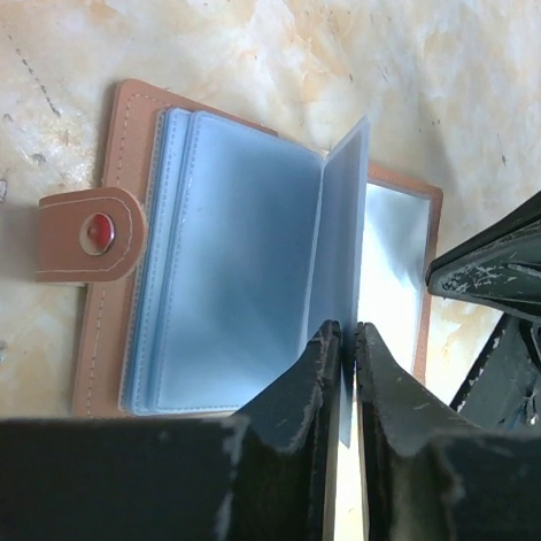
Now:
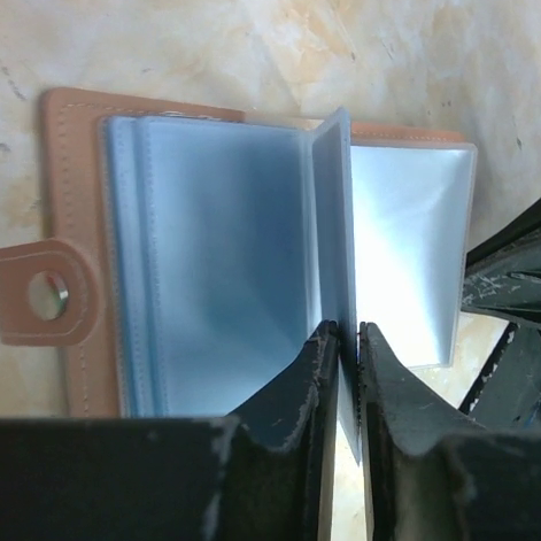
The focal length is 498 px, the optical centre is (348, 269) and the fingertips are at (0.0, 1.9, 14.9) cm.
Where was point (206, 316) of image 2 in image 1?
[213, 305]
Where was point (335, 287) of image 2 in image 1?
[335, 291]
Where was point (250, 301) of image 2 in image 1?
[258, 301]
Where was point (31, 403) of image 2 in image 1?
[56, 392]
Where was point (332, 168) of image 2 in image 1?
[348, 174]
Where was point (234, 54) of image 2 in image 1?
[244, 75]
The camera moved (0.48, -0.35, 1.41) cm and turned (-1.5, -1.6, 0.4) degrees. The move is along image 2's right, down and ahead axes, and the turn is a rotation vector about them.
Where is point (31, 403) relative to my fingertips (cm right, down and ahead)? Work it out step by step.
Same point in image 1: (56, 392)
Lens distortion: small
Without the rotation = (56, 392) rotated by (1.5, 1.6, -0.4) degrees = (77, 378)
Parallax in x = 77 - 31 = 46 px
Pixels from centre = 77 - 348 = -271 px
Depth = (focal length × move right - pixels from centre × move ahead) / parallax = (498 × 0.48 - (-271) × 1.41) / 46 = (239.04 - (-382.11)) / 46 = 621.15 / 46 = 13.5 cm
Right of the camera = (x - centre x) × depth / focal length = (31 - 348) × 13.5 / 498 = -8.6 cm
Down from the camera = (y - centre y) × depth / focal length = (403 - 269) × 13.5 / 498 = 3.6 cm
From the fingertips = (right, down, depth) - fingertips = (-8.6, 3.6, 13.5) - (0.0, 1.9, 14.9) = (-8.6, 1.7, -1.4) cm
Between the fingers? no
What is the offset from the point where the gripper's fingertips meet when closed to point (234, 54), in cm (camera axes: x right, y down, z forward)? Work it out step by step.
Same point in image 1: (244, 75)
Lens distortion: small
Without the rotation = (244, 75) rotated by (1.5, 1.6, -0.4) degrees = (256, 62)
Parallax in x = 256 - 234 = 22 px
Pixels from centre = 256 - 348 = -92 px
Depth = (focal length × move right - pixels from centre × move ahead) / parallax = (498 × 0.48 - (-92) × 1.41) / 22 = (239.04 - (-129.72)) / 22 = 368.76 / 22 = 16.8 cm
Right of the camera = (x - centre x) × depth / focal length = (234 - 348) × 16.8 / 498 = -3.8 cm
Down from the camera = (y - centre y) × depth / focal length = (54 - 269) × 16.8 / 498 = -7.3 cm
From the fingertips = (right, down, depth) - fingertips = (-3.8, -7.3, 16.8) - (0.0, 1.9, 14.9) = (-3.8, -9.2, 1.9) cm
Between the fingers? no
